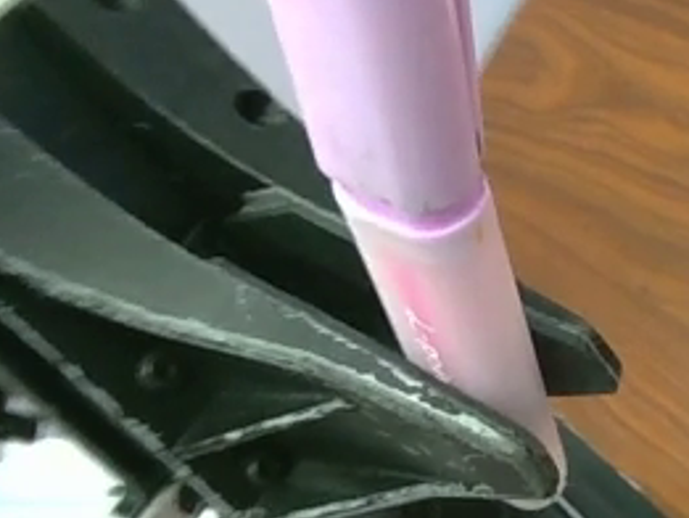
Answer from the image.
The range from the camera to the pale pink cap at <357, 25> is 11.4 cm.
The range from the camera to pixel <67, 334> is 19.5 cm.
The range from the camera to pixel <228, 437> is 19.7 cm.
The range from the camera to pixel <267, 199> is 19.4 cm.
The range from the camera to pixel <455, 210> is 13.4 cm.
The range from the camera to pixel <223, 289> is 17.7 cm.
